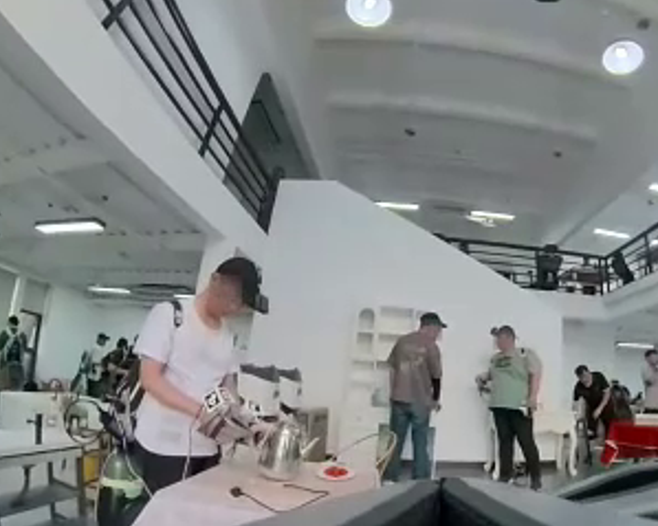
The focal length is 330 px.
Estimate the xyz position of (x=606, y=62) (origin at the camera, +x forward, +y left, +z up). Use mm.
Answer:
(2959, -3115, 2716)

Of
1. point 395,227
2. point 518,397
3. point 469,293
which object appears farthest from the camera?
point 395,227

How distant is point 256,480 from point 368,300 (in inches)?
119.55

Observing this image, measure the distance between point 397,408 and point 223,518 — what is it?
2.533 metres

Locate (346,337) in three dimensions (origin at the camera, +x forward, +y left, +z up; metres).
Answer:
(3.832, -0.183, -0.861)

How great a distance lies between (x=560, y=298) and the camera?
4.767 m

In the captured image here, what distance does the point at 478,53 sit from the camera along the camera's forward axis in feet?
14.713

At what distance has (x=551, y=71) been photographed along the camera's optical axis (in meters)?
4.250

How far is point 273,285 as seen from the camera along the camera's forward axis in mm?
4248

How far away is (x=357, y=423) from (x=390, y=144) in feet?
17.312

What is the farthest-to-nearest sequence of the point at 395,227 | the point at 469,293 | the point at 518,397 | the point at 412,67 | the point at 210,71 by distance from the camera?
the point at 412,67, the point at 395,227, the point at 469,293, the point at 210,71, the point at 518,397

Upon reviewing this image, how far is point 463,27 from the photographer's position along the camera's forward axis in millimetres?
4211

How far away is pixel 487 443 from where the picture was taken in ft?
10.270

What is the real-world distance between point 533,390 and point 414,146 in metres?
5.259

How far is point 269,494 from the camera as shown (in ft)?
2.934

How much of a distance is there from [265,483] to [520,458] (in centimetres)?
309.6

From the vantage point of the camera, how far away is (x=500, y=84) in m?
4.802

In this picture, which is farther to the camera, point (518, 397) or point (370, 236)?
point (370, 236)

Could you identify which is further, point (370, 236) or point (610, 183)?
point (610, 183)

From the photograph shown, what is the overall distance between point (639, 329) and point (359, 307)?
5237mm

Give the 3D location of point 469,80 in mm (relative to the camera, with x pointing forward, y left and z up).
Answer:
(4932, -2090, 3103)

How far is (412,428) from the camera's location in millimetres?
2881

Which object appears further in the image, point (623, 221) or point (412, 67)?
point (623, 221)
